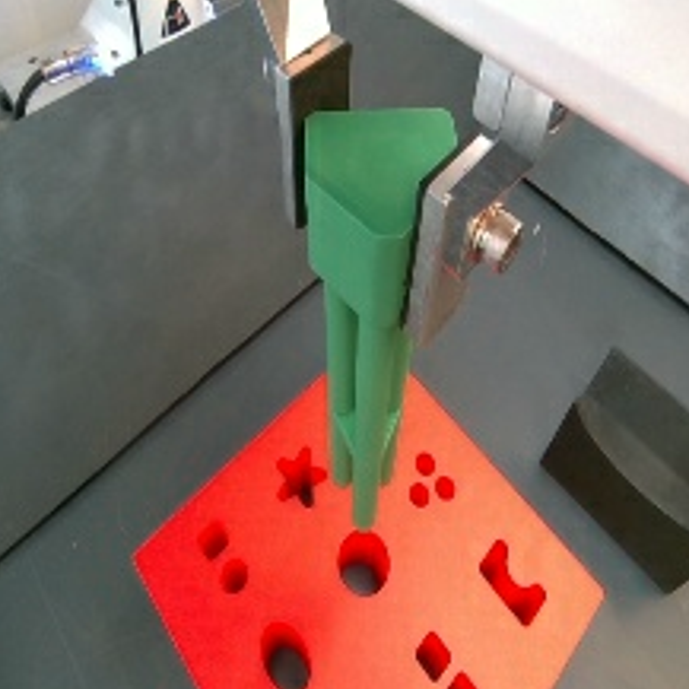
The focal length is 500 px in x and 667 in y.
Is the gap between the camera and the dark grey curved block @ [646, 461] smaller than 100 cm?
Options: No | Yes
Yes
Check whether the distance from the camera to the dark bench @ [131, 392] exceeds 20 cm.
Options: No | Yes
Yes
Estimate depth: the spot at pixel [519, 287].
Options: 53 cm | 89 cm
53 cm
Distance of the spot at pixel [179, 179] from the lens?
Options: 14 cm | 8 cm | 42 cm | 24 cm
42 cm
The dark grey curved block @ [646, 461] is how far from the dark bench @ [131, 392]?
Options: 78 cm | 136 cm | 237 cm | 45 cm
45 cm
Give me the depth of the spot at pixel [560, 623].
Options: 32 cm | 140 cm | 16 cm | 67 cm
32 cm
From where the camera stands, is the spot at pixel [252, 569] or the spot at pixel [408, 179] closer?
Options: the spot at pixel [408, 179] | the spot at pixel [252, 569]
the spot at pixel [408, 179]
